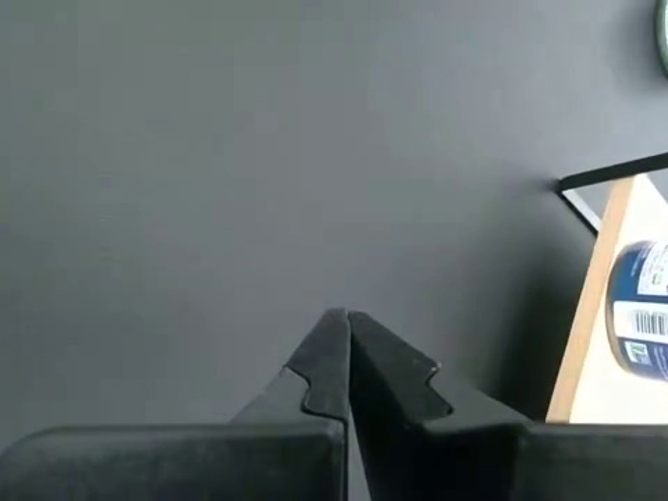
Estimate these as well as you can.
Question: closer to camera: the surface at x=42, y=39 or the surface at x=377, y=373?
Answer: surface at x=377, y=373

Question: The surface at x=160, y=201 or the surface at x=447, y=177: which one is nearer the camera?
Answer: surface at x=160, y=201

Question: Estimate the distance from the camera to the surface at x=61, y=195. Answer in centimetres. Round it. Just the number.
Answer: 14

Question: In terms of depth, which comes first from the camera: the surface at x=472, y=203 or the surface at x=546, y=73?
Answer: surface at x=472, y=203

